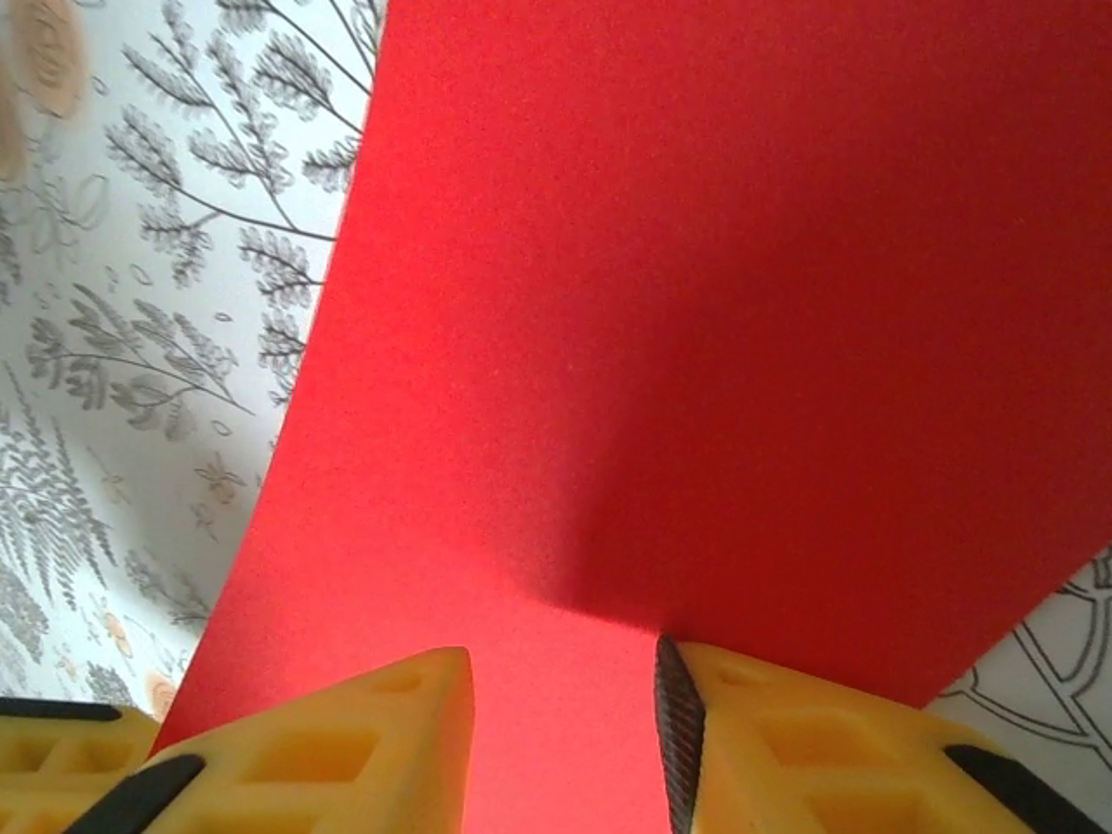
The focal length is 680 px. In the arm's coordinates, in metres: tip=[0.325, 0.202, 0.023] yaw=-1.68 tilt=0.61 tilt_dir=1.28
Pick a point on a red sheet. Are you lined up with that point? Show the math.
Red sheet: pixel (713, 337)
Where the gripper would land, going straight down: (597, 646)
Error right in the picture ≈ 0.015 m
Error up in the picture ≈ 0.047 m
Picture right, in the arm's axes = (cos(yaw), sin(yaw)) = (cos(-1.68), sin(-1.68)) = (-0.109, -0.994)
Picture up, in the arm's axes = (-sin(yaw), cos(yaw)) = (0.994, -0.109)
Move = error right × picture right + error up × picture up = 0.015 × (-0.109, -0.994) + 0.047 × (0.994, -0.109) = (0.045, -0.020) m
Target = tip + move = (0.325, 0.202) + (0.045, -0.020) = (0.370, 0.182) m
Distance to move = √(0.045² + (-0.020)²) = 0.049 m
Lined up (within 0.02 m)? 0.049 ≥ 0.02, so no
